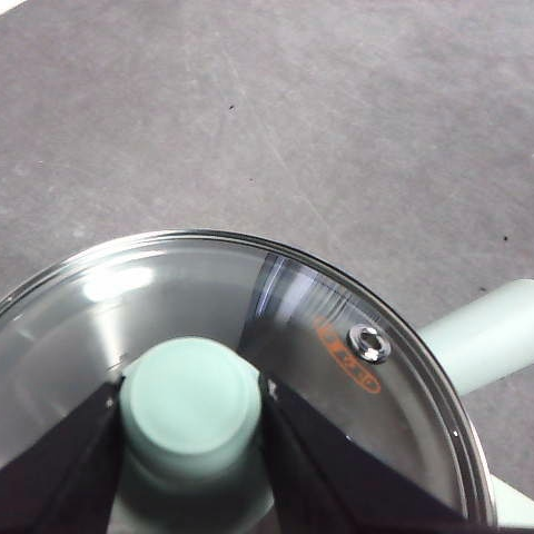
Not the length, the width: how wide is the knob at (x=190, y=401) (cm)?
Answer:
2.9 cm
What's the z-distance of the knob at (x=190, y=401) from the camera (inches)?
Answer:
It's roughly 4.2 in from the lens.
